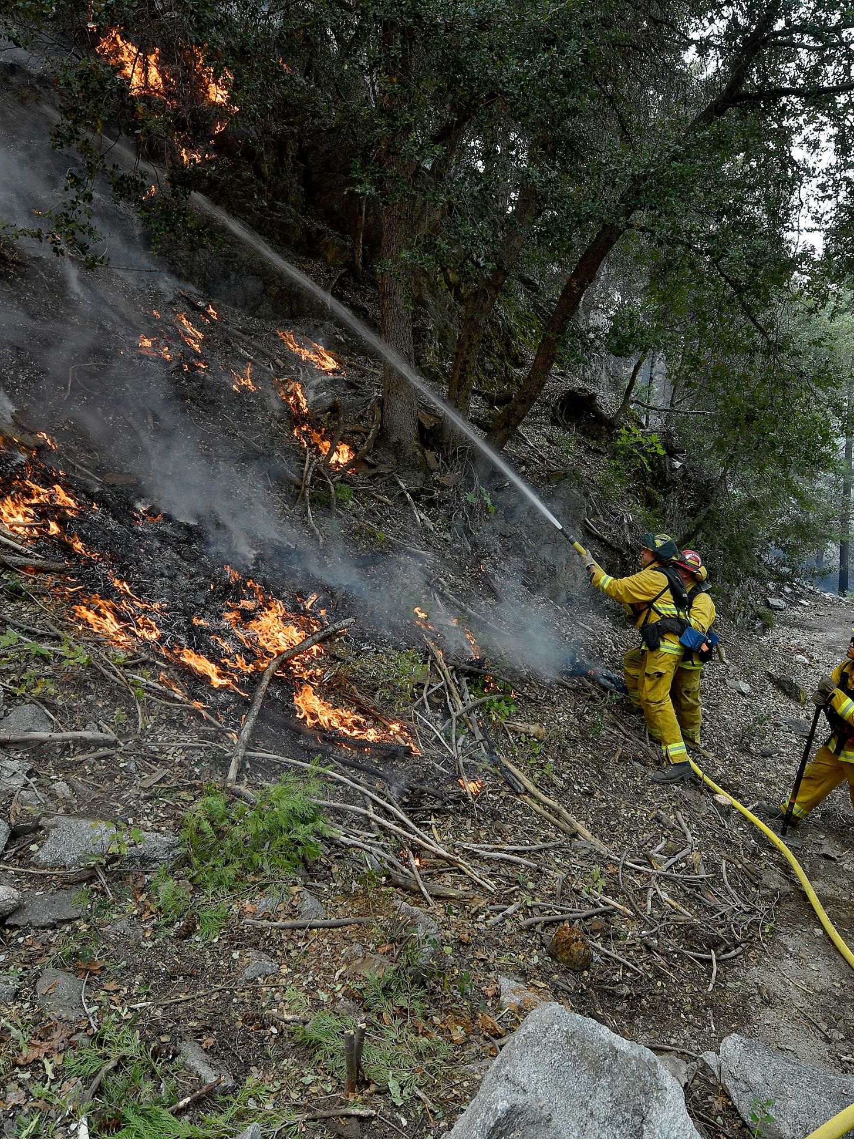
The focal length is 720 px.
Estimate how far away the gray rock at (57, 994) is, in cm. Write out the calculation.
Edge pixels: (59, 969), (59, 1019)
True size ≈ 22.7 cm
Size in the image = 1019 - 969 = 50 px
Depth = focal length * true size / size in the image = 720 * 22.7 / 50 = 326.9 cm
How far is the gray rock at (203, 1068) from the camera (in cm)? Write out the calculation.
Edge pixels: (179, 1043), (225, 1090)
True size ≈ 28.2 cm
Size in the image = sqrt((225 - 179)^2 + (1090 - 1043)^2) = 66 px
Depth = focal length * true size / size in the image = 720 * 28.2 / 66 = 307.6 cm
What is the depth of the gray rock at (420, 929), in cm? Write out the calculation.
Edge pixels: (409, 904), (409, 966)
True size ≈ 34.3 cm
Size in the image = 966 - 904 = 62 px
Depth = focal length * true size / size in the image = 720 * 34.3 / 62 = 398.3 cm
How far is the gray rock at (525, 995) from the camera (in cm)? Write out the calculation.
Edge pixels: (498, 977), (546, 1001)
True size ≈ 29.3 cm
Size in the image = sqrt((546 - 498)^2 + (1001 - 977)^2) = 54 px
Depth = focal length * true size / size in the image = 720 * 29.3 / 54 = 390.7 cm
